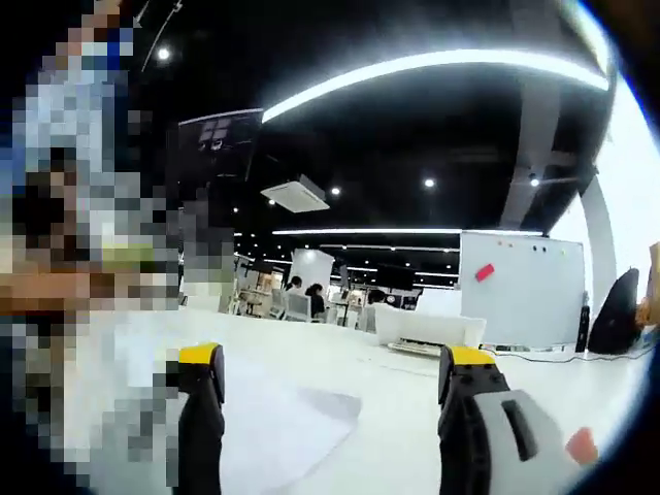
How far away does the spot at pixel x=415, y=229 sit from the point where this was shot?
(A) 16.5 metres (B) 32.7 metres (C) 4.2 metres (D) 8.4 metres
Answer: C
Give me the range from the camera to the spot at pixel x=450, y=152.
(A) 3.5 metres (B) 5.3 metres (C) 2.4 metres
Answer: C
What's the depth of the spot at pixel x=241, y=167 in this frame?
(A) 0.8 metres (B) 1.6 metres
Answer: A
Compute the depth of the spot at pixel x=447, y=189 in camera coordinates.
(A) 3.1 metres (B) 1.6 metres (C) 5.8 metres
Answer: A
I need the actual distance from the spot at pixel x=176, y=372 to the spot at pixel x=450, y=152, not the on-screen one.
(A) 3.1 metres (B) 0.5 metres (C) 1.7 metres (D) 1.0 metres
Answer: A
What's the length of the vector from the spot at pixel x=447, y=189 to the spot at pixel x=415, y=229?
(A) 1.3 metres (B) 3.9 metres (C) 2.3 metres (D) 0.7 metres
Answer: A
